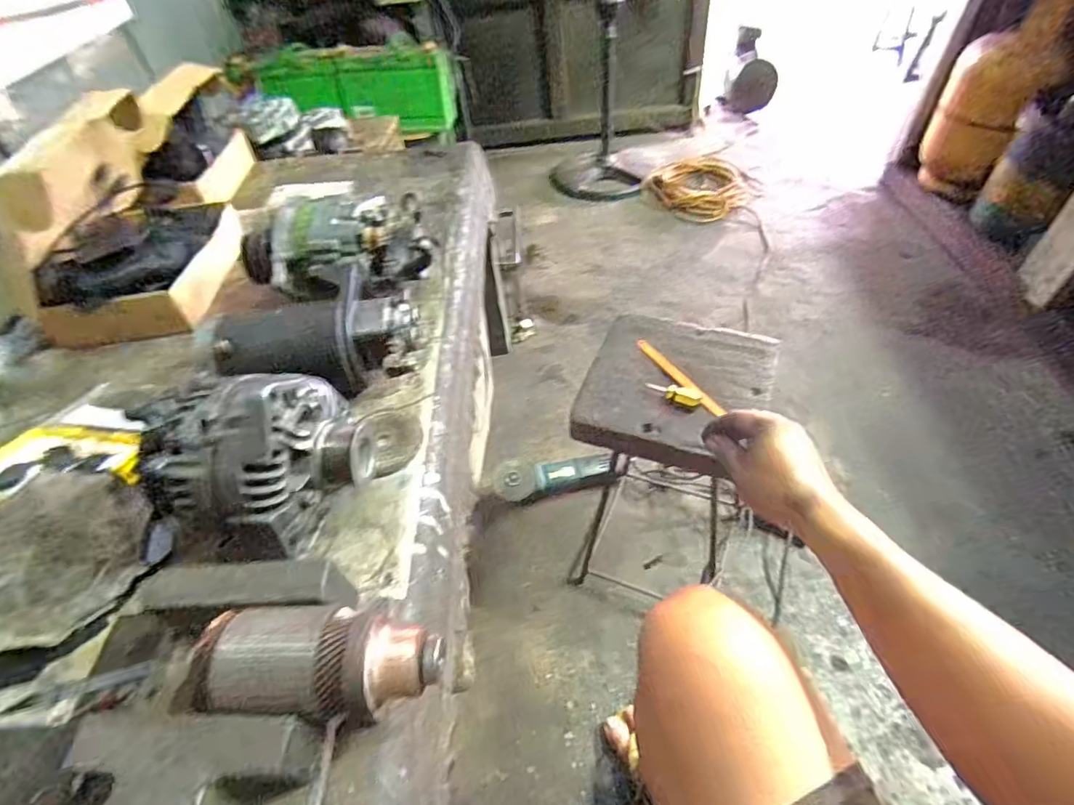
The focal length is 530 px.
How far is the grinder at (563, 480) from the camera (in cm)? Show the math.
Edge pixels: (492, 485), (616, 472)
True size across the view ≈ 27.3 cm
Size in the image = √((616 − 492)² + (485 − 472)²) = 125 px
Depth = focal length × true size / size in the image = 530 × 27.3 / 125 = 115.8 cm
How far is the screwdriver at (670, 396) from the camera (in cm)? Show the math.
Edge pixels: (644, 385), (701, 404)
True size across the view ≈ 8.0 cm
Size in the image = √((701 − 644)² + (404 − 385)²) = 60 px
Depth = focal length × true size / size in the image = 530 × 8.0 / 60 = 70.7 cm
